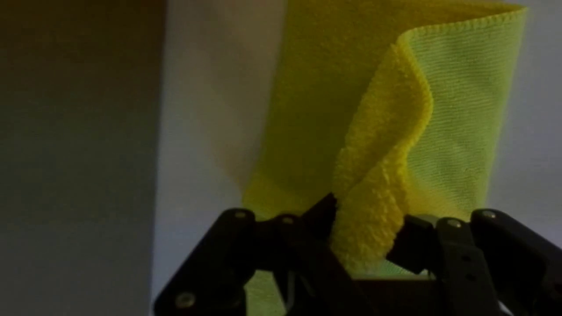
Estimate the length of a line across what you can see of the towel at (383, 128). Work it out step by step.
Real span ≈ 13.0 cm
Opposite edges: (270, 103), (493, 153)
Apparent span = √((493 − 270)² + (153 − 103)²) = 229 px
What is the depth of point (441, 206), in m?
0.165
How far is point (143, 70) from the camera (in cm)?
24.8
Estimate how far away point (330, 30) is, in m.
0.170
